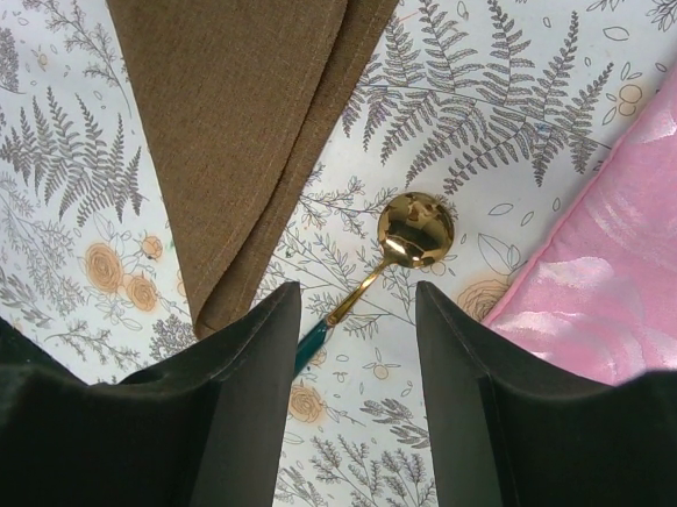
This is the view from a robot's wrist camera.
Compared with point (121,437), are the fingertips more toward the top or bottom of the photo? top
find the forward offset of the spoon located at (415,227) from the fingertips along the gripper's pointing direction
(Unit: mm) 61 millimetres
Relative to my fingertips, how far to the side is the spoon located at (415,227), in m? right 0.03 metres
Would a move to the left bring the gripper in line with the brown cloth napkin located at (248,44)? yes
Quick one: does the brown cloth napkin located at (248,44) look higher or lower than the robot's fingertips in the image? higher
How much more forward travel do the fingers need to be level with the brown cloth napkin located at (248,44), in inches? 7 inches
